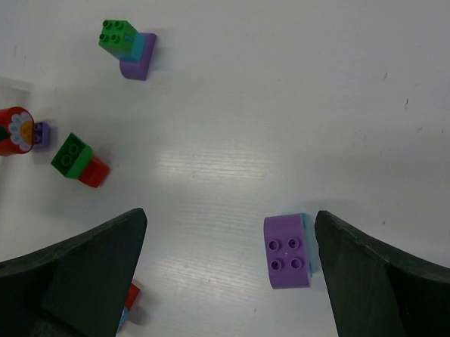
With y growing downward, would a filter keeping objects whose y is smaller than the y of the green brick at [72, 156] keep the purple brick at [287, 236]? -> no
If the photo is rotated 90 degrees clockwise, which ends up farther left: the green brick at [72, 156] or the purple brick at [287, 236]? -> the purple brick
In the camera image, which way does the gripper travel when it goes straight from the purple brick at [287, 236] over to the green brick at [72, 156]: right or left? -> left
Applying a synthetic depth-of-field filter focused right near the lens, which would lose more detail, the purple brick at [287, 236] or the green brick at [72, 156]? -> the green brick
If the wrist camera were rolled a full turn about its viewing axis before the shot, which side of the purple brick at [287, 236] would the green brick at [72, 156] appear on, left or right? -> left
